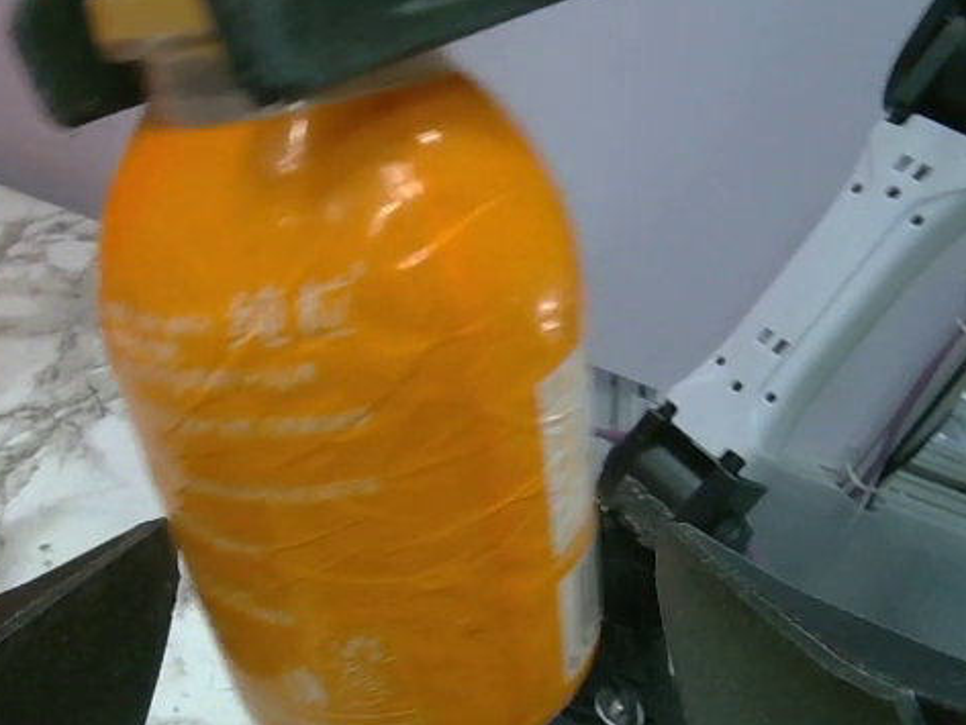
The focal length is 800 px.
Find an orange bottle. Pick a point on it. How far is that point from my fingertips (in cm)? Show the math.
Where the fingertips would meet: pixel (415, 542), depth ~ 14.9 cm
Orange bottle: pixel (344, 313), depth ~ 8.0 cm
Forward = object depth - fingertip depth = 8.0 - 14.9 = -6.9 cm
Right of the fingertips ~ -0.4 cm
Down from the fingertips ~ -3.2 cm
Distance = sqrt(forward**2 + right**2 + down**2) = sqrt((-6.9)**2 + (-0.4)**2 + (-3.2)**2) = 7.6 cm
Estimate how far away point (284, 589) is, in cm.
9.9
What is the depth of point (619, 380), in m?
0.797
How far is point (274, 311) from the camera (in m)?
0.079
